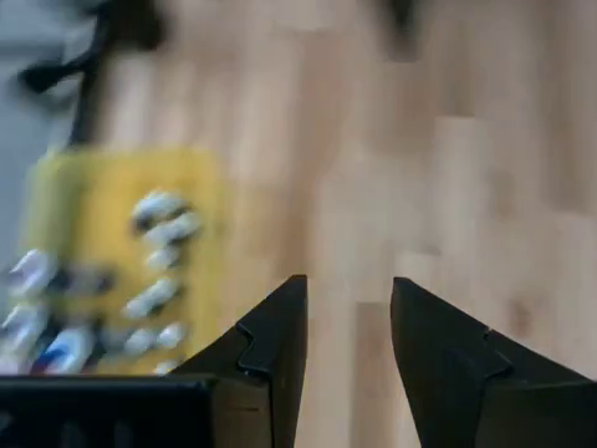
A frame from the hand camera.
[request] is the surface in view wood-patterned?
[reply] Yes, light wood planks.
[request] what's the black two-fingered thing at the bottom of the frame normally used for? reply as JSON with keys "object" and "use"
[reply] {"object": "robot gripper", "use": "grasping and holding objects"}
[request] Point <172, 194> — depth, in mm? A rough figure will do.
[reply] Point <172, 194> sits about 444 millimeters away.
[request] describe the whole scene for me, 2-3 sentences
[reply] A blurry view looks past two black gripper fingers onto a light wood-plank surface. On the left is a yellow tray or bin with a bunch of small items in it, mostly white and dark. Some dark, out-of-focus shapes sit along the top edge, with a grey area in the upper left.
